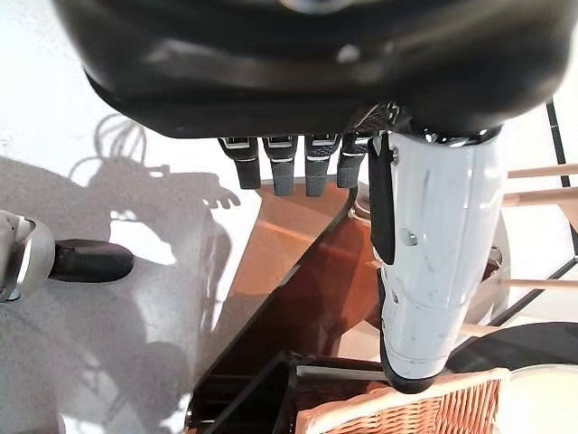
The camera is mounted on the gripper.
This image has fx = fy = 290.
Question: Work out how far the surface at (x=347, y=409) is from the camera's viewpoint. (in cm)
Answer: roughly 20.6 cm

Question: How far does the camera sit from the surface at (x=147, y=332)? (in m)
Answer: roughly 0.438 m

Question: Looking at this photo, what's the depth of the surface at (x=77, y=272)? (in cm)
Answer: roughly 35.9 cm

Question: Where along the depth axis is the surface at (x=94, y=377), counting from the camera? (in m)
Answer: roughly 0.407 m

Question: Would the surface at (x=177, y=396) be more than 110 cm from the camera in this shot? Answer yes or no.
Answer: no

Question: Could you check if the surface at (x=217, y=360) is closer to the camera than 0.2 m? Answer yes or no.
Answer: no

